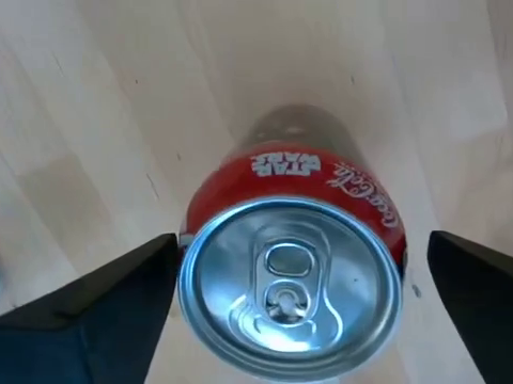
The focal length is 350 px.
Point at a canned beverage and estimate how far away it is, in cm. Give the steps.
Position in the image: (293, 238)
Edges: (187, 319), (386, 193)
Size in the image = sqrt((386 - 187)^2 + (319 - 193)^2) = 236 px
Actual size ≈ 6.7 cm
Distance = focal length * actual size / size in the image = 350 * 6.7 / 236 = 9.9 cm
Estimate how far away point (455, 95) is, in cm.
17.7
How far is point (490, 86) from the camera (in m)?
0.17
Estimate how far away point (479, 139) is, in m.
0.18
